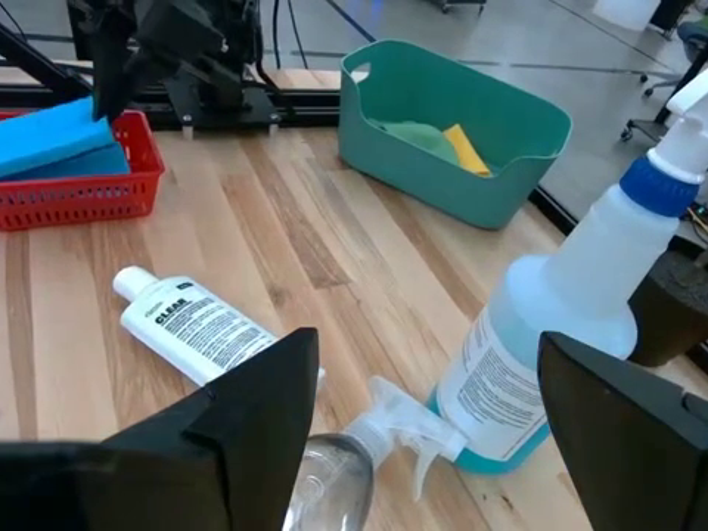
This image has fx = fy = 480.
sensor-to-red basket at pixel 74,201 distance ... 43.3 centimetres
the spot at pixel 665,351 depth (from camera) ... 45.1 centimetres
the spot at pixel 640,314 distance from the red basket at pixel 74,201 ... 52.8 centimetres
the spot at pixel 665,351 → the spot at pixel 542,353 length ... 44.5 centimetres
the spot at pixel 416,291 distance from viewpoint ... 48.6 centimetres
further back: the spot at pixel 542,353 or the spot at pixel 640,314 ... the spot at pixel 640,314
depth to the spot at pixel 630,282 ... 24.3 centimetres
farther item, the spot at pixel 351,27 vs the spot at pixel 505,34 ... the spot at pixel 505,34
